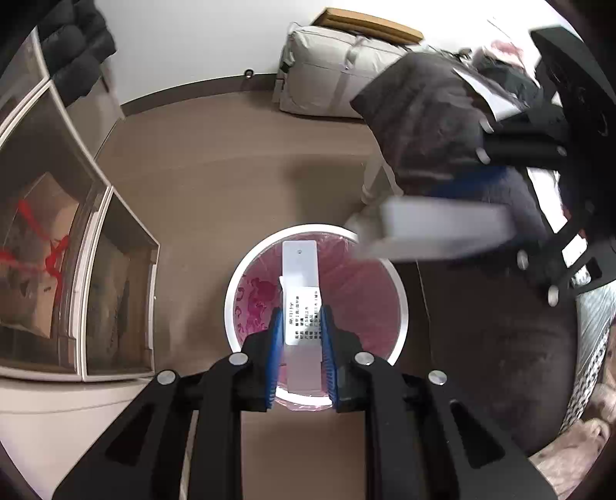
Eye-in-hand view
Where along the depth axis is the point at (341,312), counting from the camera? Depth: 476 mm.
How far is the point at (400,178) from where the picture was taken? Close to 343 mm.
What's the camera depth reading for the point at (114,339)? The point at (114,339) sits about 407 mm away.
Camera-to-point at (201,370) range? Around 504 mm.
